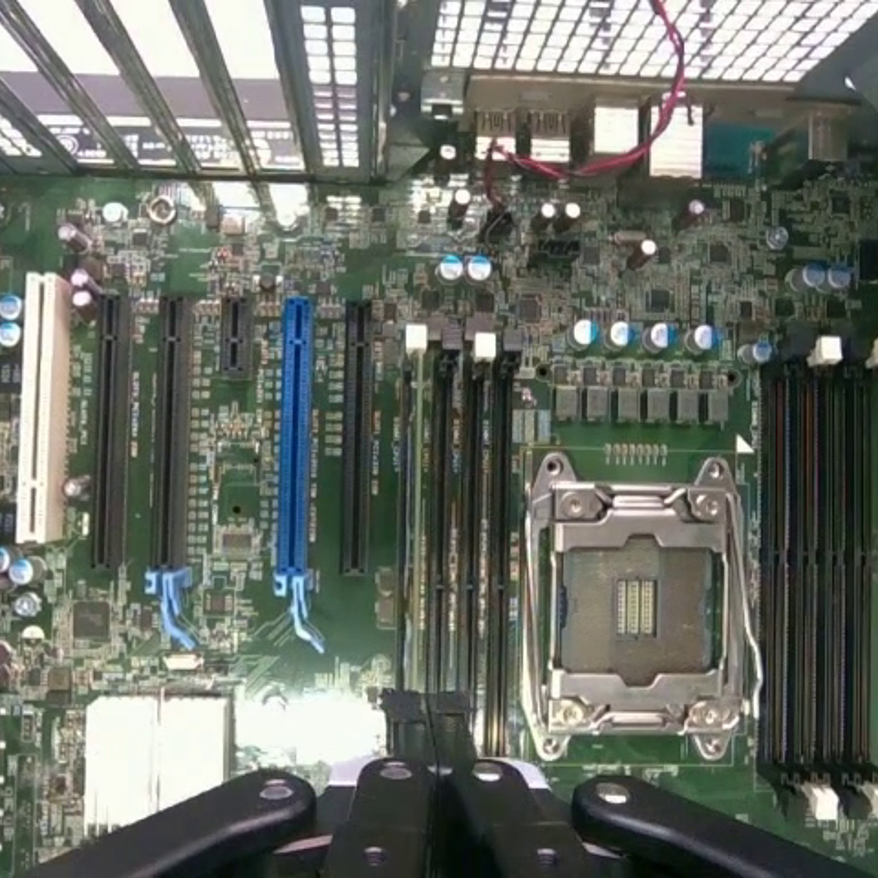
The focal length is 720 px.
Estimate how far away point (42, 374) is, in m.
0.226
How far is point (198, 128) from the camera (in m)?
0.212
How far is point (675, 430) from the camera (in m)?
0.248
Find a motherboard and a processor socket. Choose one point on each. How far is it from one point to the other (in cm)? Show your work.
Motherboard: pixel (535, 449), depth ~ 24.6 cm
Processor socket: pixel (637, 631), depth ~ 24.2 cm
Difference across the image ~ 7.1 cm
Depth difference = 24.6 - 24.2 = 0.4 cm
Straight-line distance = sqrt(difference across the image**2 + depth difference**2) = sqrt(7.1**2 + 0.4**2) = 7.1 cm
